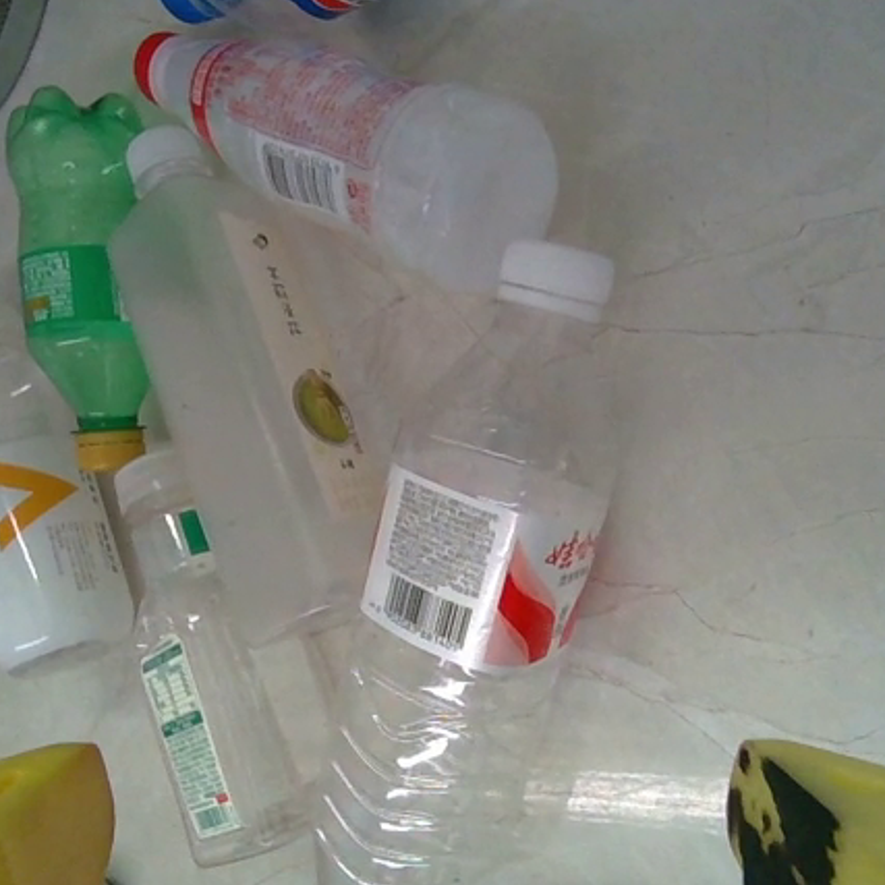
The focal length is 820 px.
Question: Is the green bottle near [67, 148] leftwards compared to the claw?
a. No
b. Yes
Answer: b

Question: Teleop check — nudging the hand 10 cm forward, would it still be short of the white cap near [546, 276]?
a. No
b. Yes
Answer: b

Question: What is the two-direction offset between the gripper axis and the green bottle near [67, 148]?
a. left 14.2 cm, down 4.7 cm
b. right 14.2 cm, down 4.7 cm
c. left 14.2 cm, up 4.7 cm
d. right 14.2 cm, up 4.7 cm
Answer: c

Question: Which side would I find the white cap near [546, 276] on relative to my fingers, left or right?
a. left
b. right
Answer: b

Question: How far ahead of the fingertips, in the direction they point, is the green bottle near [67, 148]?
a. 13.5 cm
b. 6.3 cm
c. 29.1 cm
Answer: c

